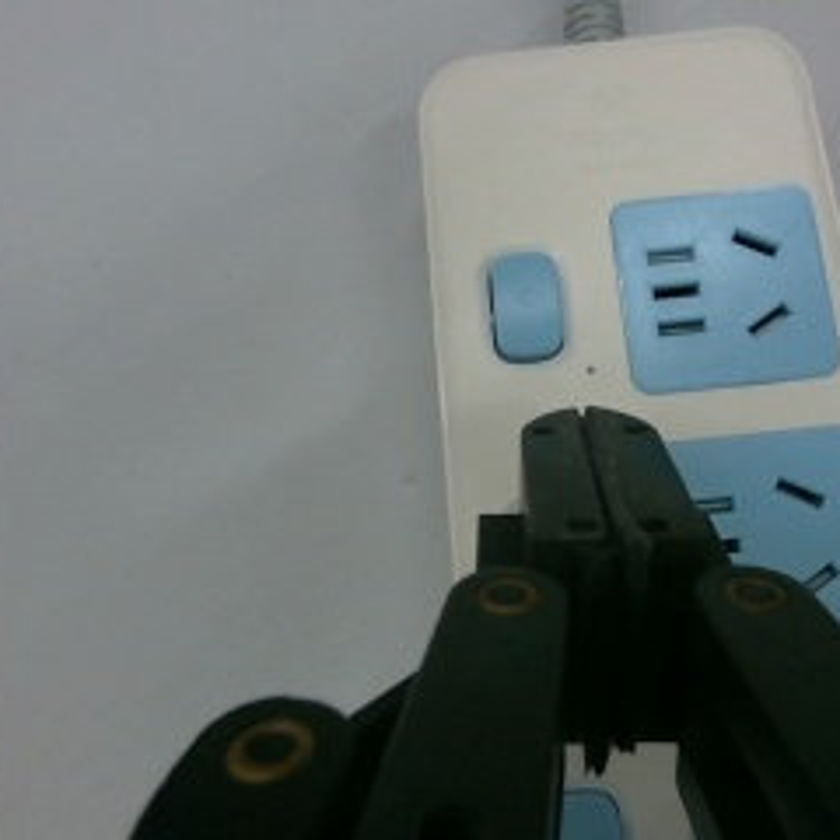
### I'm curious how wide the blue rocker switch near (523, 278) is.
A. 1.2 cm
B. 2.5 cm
A

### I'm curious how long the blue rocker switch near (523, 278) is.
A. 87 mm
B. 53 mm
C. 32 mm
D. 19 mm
D

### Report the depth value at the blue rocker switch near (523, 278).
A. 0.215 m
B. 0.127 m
B

